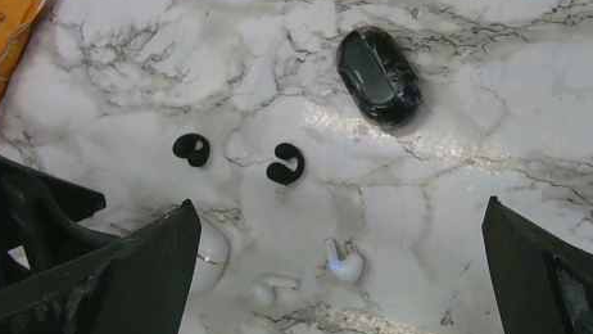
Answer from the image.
- Estimate the black oval pod near <380, 79>'s real width, not how big it looks in the image.
- 3.8 centimeters.
- What is the longest dimension of the black oval pod near <380, 79>?
- 6.6 centimeters.
